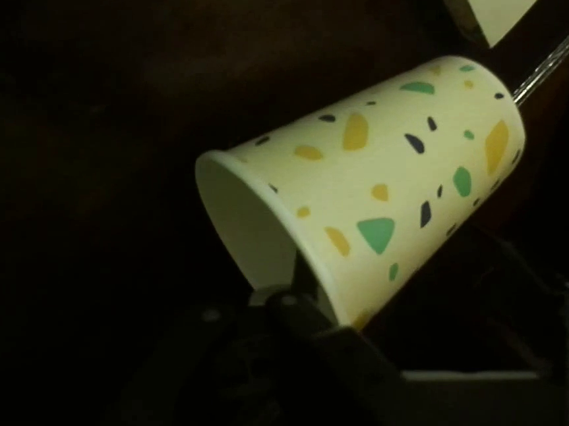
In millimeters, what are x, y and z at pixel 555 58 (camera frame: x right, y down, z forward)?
(156, -89, 265)

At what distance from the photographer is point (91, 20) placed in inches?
5.85

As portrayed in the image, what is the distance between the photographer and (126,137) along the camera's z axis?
17.2 centimetres

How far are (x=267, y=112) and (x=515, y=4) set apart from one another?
11.8 centimetres

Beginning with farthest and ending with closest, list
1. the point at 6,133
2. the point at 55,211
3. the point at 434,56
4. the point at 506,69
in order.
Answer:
1. the point at 506,69
2. the point at 434,56
3. the point at 55,211
4. the point at 6,133

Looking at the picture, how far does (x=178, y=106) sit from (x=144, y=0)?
0.119 feet

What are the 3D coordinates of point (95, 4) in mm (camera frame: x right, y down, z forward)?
(-55, -61, 147)

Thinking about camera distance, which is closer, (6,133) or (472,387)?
(472,387)

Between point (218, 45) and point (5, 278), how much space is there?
0.110m

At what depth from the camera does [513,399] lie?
8.3cm

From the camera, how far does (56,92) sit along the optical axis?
0.154 m

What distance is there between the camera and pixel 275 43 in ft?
0.592

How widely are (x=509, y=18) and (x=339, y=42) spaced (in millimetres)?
80

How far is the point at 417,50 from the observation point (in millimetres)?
214

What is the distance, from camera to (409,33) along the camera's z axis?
20.7cm

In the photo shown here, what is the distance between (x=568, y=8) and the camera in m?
0.251

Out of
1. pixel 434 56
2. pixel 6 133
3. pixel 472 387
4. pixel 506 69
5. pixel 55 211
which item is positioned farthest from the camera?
pixel 506 69

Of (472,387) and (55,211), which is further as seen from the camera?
(55,211)

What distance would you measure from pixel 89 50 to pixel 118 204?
56mm

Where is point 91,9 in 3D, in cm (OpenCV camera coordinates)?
(-5.6, -6.0, 14.7)

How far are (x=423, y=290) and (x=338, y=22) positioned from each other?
16.0 cm

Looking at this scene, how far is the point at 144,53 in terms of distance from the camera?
0.526 ft

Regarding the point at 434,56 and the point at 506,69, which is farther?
the point at 506,69
